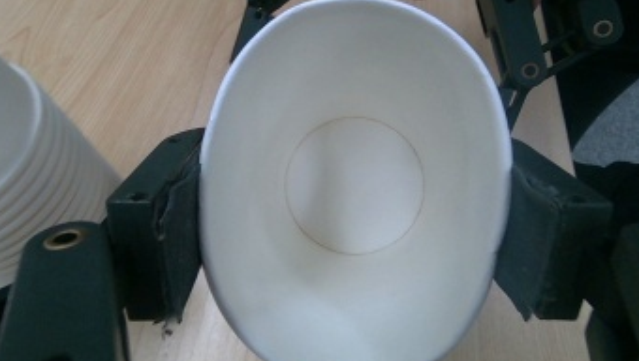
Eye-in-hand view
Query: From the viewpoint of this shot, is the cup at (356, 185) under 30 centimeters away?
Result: Yes.
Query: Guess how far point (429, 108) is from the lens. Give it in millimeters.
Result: 103
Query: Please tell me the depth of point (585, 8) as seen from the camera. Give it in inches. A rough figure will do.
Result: 5
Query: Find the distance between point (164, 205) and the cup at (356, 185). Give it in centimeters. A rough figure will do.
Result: 6
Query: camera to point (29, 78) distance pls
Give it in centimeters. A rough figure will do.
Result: 14
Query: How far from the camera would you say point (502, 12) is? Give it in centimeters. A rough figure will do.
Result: 13
